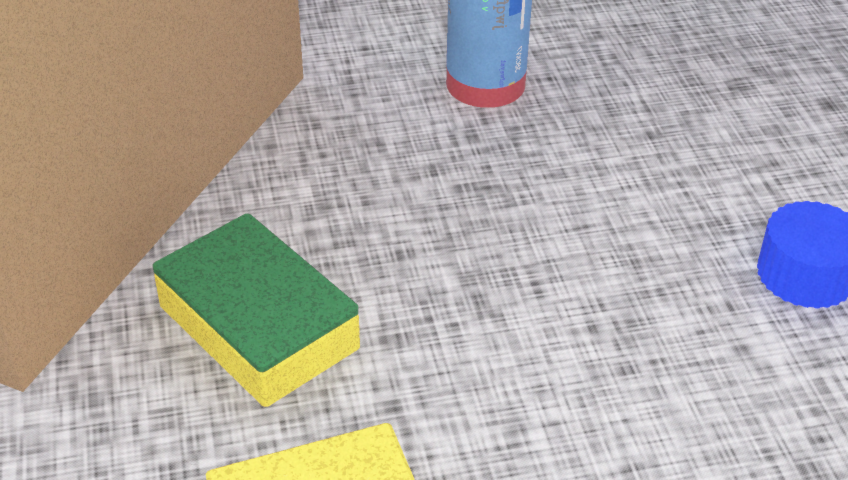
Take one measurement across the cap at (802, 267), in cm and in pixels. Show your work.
Real size ≈ 5.9 cm
Opposite edges: (802, 202), (802, 305)
Size in pixels = 305 − 202 = 103 px
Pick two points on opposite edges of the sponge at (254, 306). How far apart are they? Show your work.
Real size ≈ 6.9 cm
Opposite edges: (209, 354), (302, 258)
Size in pixels = √((302 − 209)² + (354 − 258)²) = 134 px
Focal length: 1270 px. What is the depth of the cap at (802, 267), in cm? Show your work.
Distance from the camera = focal length × real size ÷ size in pixels = 1270 × 5.9 ÷ 103 = 72.7 cm
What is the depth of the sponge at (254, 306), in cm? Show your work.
Distance from the camera = focal length × real size ÷ size in pixels = 1270 × 6.9 ÷ 134 = 65.4 cm
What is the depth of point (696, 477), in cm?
60.6
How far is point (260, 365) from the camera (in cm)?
61.3
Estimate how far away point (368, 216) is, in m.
0.74
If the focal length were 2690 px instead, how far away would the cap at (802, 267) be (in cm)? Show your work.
Distance from the camera = focal length × real size ÷ size in pixels = 2690 × 5.9 ÷ 103 = 154.1 cm
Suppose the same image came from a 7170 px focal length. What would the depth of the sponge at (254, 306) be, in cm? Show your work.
Distance from the camera = focal length × real size ÷ size in pixels = 7170 × 6.9 ÷ 134 = 369.2 cm
